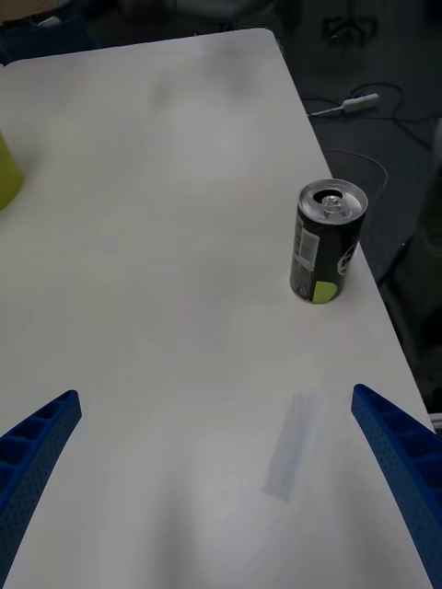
How far are the can at column 327, row 245 and the pale tape-like strip at column 295, row 442 from each other?
A: 7 cm B: 15 cm
Answer: B
Measure longest side of the can at column 327, row 245.
A: 11 cm B: 18 cm
Answer: A
I'm about to grab the can at column 327, row 245. How wide is it?
A: 24 cm B: 52 cm C: 11 cm D: 5 cm
Answer: D
Need depth of the can at column 327, row 245 from the camera.
A: 28 cm B: 49 cm
Answer: A
Camera-to-pale tape-like strip at column 295, row 442 range?
A: 17 cm B: 27 cm C: 44 cm D: 11 cm
Answer: B
